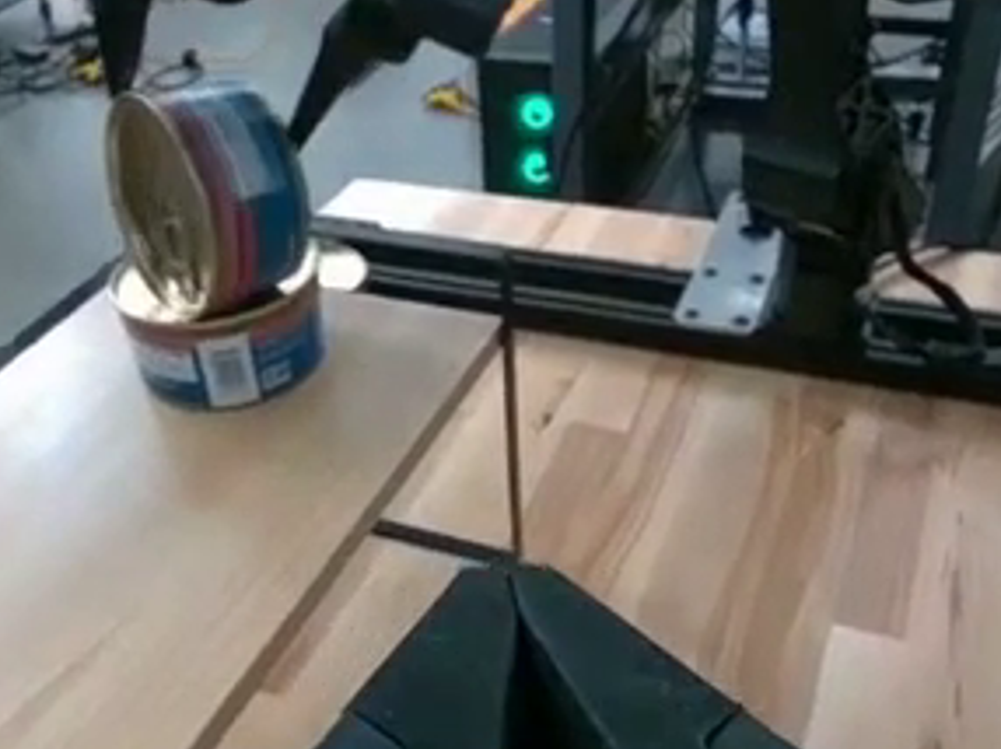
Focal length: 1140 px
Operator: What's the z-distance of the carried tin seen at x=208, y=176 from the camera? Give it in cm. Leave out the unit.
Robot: 41.0
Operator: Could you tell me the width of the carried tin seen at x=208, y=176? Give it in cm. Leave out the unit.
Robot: 7.5
